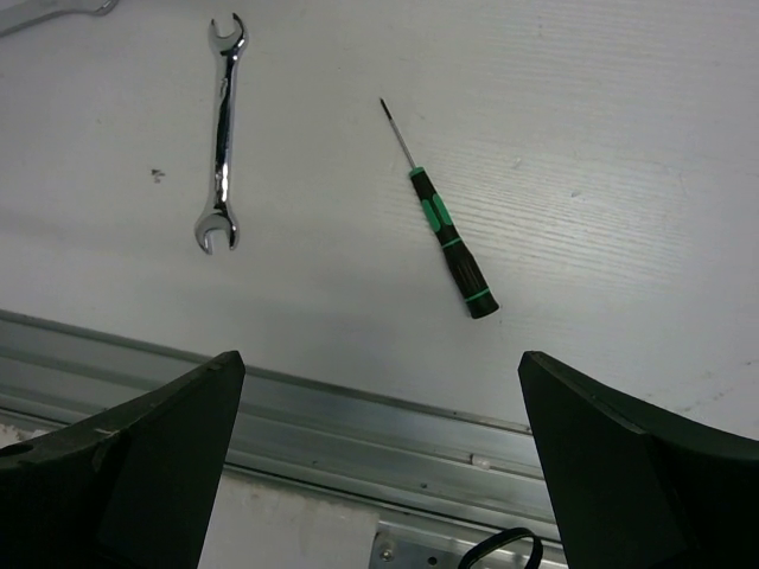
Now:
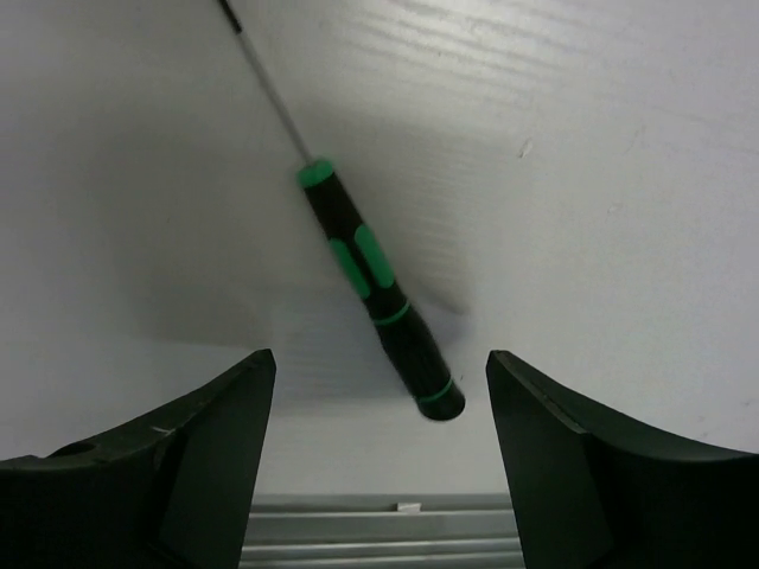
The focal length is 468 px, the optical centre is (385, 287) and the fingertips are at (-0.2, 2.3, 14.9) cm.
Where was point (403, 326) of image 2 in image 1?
[457, 247]
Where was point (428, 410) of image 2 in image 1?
[474, 307]
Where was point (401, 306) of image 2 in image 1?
[456, 237]
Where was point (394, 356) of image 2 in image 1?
[453, 268]
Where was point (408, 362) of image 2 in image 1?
[460, 270]
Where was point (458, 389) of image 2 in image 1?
[492, 297]
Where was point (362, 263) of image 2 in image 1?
[436, 211]
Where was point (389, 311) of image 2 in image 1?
[449, 238]
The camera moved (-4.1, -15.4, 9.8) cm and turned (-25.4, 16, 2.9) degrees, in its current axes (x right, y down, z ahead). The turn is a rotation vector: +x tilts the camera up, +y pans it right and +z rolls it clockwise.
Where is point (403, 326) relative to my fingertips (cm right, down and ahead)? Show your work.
In image 1: (457, 247)
Lens distortion: small
With the camera's turn undone = (457, 247) rotated by (25.4, -16, -2.9) degrees = (316, 12)
Parallax in y = 12 − 326 = -314 px
Pixels from centre = 12 − 287 = -275 px
Depth = (focal length × move down − pixels from centre × move ahead) / parallax = (468 × (-15.4) − (-275) × 9.8) / (-314) = (-7207.2 − (-2695)) / (-314) = -4512.2 / (-314) = 14.4 cm
Right of the camera = (x − centre x) × depth / focal length = (403 − 385) × 14.4 / 468 = 0.6 cm
Down from the camera = (y − centre y) × depth / focal length = (326 − 287) × 14.4 / 468 = 1.2 cm
Offset = (right, down, depth) − fingertips = (0.6, 1.2, 14.4) − (-0.2, 2.3, 14.9) = (0.8, -1.1, -0.5) cm
Between the fingers? maybe
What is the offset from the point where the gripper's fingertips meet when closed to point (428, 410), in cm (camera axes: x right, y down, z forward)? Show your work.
In image 1: (474, 307)
Lens distortion: small
With the camera's turn undone = (474, 307) rotated by (25.4, -16, -2.9) degrees = (337, 87)
Parallax in y = 87 − 410 = -323 px
Pixels from centre = 87 − 287 = -200 px
Depth = (focal length × move down − pixels from centre × move ahead) / parallax = (468 × (-15.4) − (-200) × 9.8) / (-323) = (-7207.2 − (-1960)) / (-323) = -5247.2 / (-323) = 16.2 cm
Right of the camera = (x − centre x) × depth / focal length = (428 − 385) × 16.2 / 468 = 1.5 cm
Down from the camera = (y − centre y) × depth / focal length = (410 − 287) × 16.2 / 468 = 4.3 cm
Offset = (right, down, depth) − fingertips = (1.5, 4.3, 16.2) − (-0.2, 2.3, 14.9) = (1.7, 2.0, 1.3) cm
Between the fingers? no
